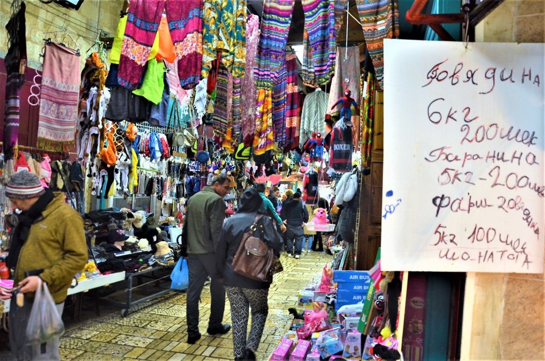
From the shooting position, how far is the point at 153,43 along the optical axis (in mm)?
3002

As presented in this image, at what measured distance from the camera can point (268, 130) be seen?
200 inches

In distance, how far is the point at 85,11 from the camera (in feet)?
17.7

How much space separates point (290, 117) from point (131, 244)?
301 cm

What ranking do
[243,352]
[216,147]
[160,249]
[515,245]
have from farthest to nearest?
[216,147]
[160,249]
[243,352]
[515,245]

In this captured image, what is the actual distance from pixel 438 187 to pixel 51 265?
216 centimetres

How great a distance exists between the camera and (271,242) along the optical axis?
3406mm

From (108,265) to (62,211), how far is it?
2.86m

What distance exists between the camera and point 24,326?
2.15 m

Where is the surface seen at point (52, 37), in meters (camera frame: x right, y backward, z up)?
(-2.73, -4.86, 1.78)

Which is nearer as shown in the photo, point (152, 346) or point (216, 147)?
point (152, 346)

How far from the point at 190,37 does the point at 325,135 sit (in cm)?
216

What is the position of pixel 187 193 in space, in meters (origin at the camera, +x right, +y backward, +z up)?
(-1.88, -8.65, -0.29)

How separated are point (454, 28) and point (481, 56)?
480 mm

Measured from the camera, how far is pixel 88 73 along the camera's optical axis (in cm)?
484

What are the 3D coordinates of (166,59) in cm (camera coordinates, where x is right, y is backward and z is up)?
(-84, -310, 96)

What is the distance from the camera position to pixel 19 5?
324 cm

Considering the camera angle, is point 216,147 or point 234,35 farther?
point 216,147

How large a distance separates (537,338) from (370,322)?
1.13 metres

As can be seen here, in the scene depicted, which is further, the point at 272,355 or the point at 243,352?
the point at 243,352

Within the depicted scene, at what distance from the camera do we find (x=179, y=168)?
8586 mm

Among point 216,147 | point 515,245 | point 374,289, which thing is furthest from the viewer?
point 216,147

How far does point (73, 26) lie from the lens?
17.0ft
